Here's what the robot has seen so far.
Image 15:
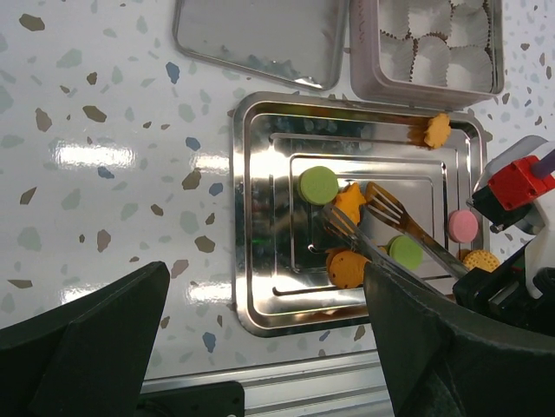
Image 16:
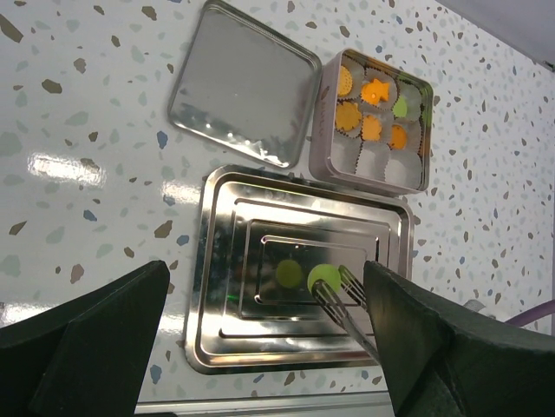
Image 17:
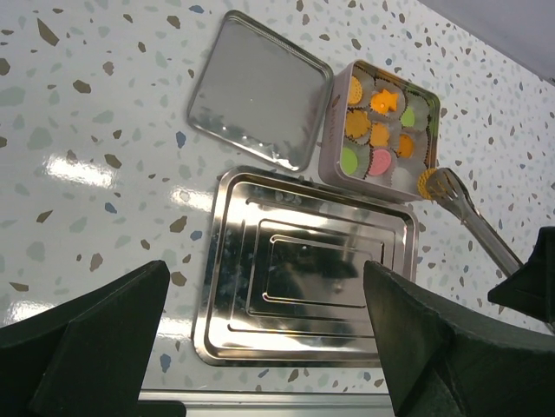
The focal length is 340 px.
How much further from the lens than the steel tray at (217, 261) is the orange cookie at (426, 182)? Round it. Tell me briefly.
Estimated 0.08 metres.

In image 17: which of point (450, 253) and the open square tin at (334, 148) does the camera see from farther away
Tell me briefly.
The more distant is point (450, 253).

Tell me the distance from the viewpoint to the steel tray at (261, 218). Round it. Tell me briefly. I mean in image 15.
Close to 0.36 metres.

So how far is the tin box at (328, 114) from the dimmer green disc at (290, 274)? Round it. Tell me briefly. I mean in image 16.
approx 0.23 metres

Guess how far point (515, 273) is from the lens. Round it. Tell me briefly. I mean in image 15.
0.19 metres.

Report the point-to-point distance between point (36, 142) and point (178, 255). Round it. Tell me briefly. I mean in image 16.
The distance is about 0.19 metres.

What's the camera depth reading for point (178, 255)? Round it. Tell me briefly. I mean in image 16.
The camera is 0.41 metres from point (178, 255).

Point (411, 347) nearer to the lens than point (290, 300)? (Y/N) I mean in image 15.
Y

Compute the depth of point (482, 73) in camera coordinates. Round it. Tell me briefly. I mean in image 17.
I'd estimate 0.70 metres.

